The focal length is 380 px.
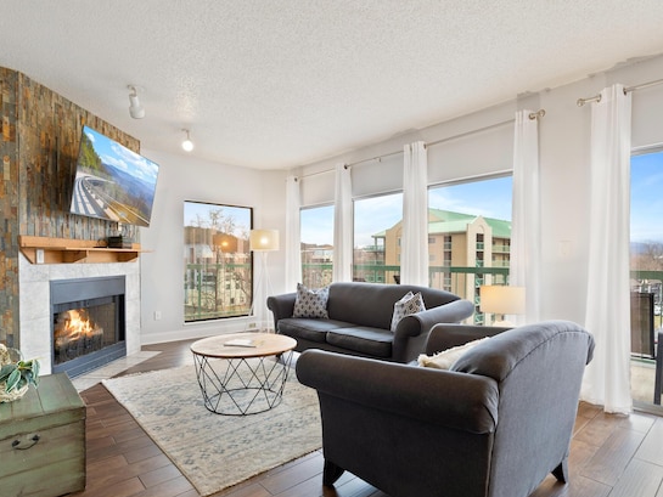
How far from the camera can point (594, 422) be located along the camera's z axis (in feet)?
9.02

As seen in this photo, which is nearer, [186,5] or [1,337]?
[186,5]

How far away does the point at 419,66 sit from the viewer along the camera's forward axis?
2.94 m

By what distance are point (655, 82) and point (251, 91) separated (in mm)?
3089

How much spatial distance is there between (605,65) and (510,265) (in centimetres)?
171

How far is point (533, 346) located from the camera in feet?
4.81

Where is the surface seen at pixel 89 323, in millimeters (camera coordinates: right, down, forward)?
(-2579, 804, 4014)

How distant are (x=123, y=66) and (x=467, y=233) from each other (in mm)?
3526

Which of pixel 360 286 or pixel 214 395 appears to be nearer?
pixel 214 395

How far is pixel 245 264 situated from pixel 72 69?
12.3ft

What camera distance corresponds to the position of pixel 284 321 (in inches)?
166

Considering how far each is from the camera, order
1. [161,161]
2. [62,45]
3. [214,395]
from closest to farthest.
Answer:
[62,45] → [214,395] → [161,161]

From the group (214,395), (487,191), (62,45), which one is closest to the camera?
(62,45)

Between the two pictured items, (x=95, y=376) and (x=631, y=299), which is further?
(x=95, y=376)

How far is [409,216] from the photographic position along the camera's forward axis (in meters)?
4.35

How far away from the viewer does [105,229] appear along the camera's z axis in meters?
4.21

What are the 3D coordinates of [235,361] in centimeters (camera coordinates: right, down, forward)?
(-106, 124, 417)

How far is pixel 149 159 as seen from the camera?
4.68m

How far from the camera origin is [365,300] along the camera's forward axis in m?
4.16

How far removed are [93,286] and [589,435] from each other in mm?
4476

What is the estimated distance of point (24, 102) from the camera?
10.0 ft

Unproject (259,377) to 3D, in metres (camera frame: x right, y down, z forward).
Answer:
(-0.69, 1.25, 3.68)

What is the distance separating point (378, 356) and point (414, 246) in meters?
1.51
